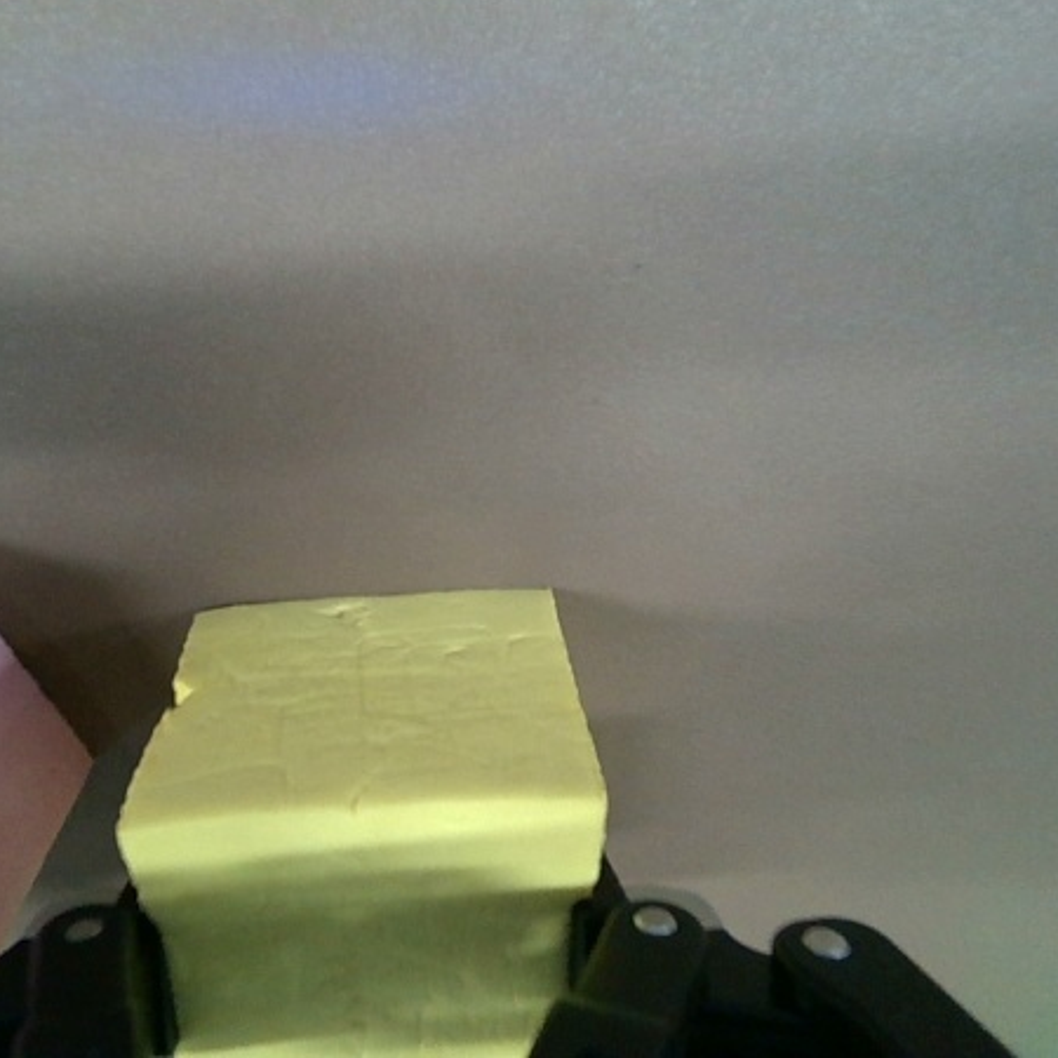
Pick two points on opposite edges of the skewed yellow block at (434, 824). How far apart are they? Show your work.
Actual span: about 5.8 cm
Edge pixels: (121, 824), (603, 824)
Apparent span = 603 - 121 = 482 px
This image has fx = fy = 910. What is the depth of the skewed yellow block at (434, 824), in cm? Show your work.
Distance = focal length * actual span / apparent span = 910 * 5.8 / 482 = 11.0 cm
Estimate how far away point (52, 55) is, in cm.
13.1
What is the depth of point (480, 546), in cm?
16.1
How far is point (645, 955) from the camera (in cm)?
10.6
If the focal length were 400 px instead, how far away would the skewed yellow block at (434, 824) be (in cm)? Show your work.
Distance = focal length * actual span / apparent span = 400 * 5.8 / 482 = 4.8 cm
